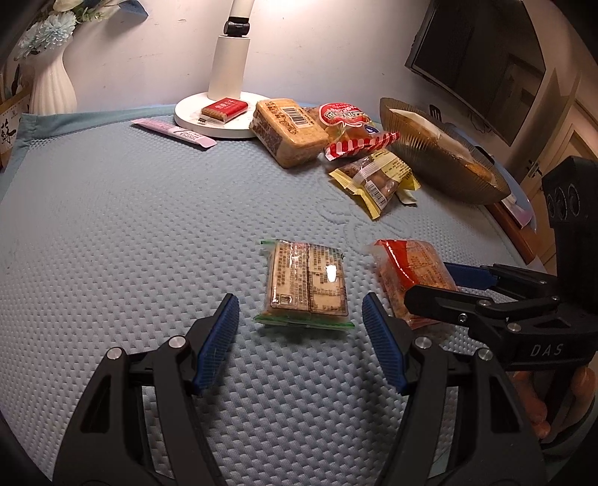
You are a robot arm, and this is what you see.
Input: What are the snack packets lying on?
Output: A textured blue-grey table covering
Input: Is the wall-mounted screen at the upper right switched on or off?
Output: It looks off
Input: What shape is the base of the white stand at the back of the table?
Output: Round and flat, like a disc
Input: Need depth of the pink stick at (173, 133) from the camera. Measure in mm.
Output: The depth is 206 mm.
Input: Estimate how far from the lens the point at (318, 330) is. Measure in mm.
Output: Depth: 126 mm.
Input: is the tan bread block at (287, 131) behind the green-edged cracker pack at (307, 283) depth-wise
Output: yes
